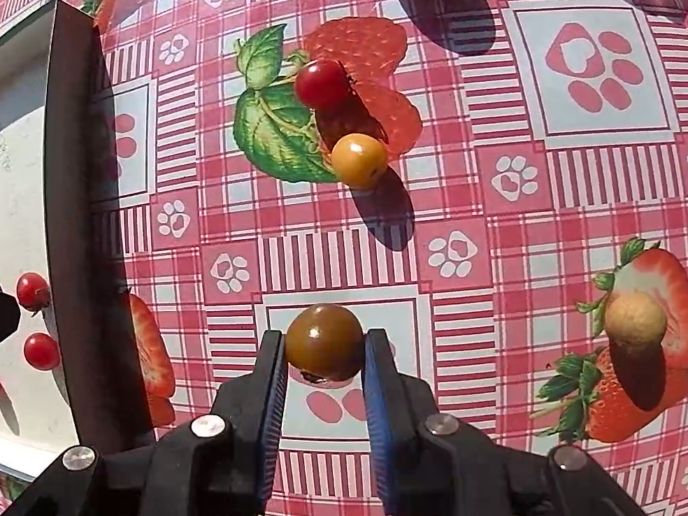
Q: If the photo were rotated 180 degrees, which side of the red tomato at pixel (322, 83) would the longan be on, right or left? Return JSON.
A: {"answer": "left"}
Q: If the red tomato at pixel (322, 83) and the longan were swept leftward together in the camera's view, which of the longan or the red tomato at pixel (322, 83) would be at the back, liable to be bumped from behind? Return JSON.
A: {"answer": "the longan"}
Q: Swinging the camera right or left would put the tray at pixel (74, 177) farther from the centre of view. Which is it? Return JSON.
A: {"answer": "right"}
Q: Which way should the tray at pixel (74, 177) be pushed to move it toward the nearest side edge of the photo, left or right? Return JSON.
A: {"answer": "left"}
